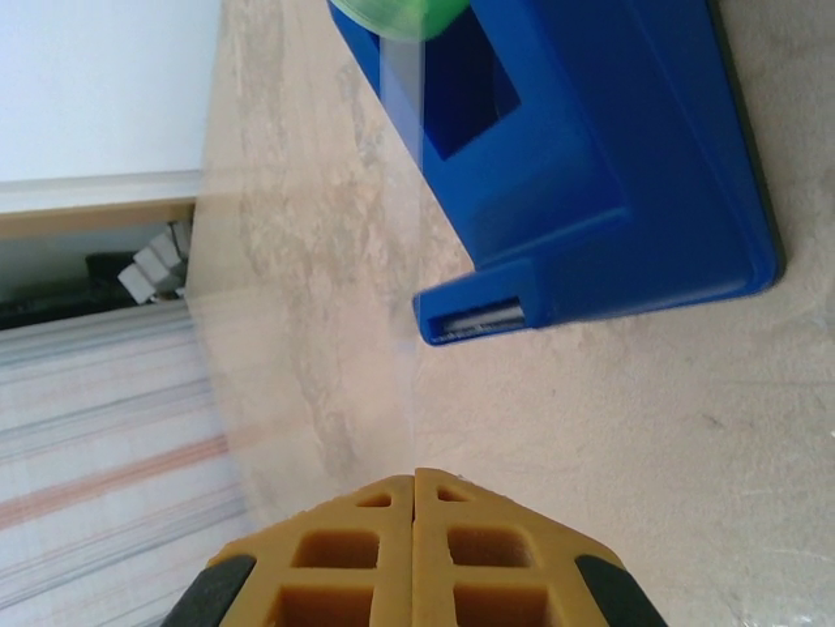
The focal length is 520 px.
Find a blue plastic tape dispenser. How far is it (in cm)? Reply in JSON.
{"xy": [615, 170], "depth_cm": 9.5}
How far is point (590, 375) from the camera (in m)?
0.169
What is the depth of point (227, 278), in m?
0.593
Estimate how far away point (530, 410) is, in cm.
19.8
